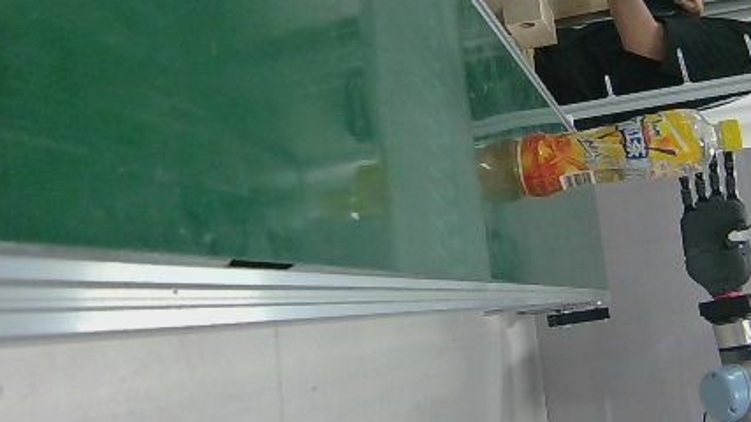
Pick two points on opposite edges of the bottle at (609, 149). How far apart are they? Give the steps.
Real size ≈ 6.0 cm
Edge pixels: (606, 126), (615, 180)
Apparent size = √((615 − 606)² + (180 − 126)²) = 55 px
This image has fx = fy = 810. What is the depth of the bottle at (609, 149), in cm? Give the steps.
Distance = focal length × real size / apparent size = 810 × 6.0 / 55 = 88.4 cm
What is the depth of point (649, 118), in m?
0.887
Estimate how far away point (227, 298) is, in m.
0.263
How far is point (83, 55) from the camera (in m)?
0.210
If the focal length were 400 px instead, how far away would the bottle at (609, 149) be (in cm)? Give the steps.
Distance = focal length × real size / apparent size = 400 × 6.0 / 55 = 43.6 cm
